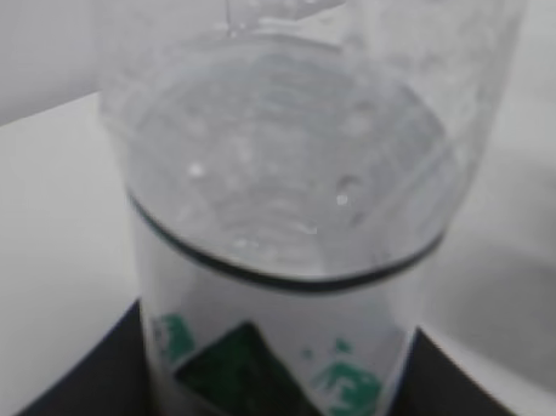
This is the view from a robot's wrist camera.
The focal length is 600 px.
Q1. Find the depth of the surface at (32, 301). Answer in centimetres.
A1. 22.7

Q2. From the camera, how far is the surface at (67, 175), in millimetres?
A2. 300

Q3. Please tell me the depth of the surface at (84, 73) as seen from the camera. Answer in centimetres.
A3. 38.2

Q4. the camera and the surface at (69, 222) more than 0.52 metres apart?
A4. No

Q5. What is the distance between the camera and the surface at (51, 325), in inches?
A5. 8.6

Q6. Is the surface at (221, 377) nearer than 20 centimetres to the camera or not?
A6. Yes

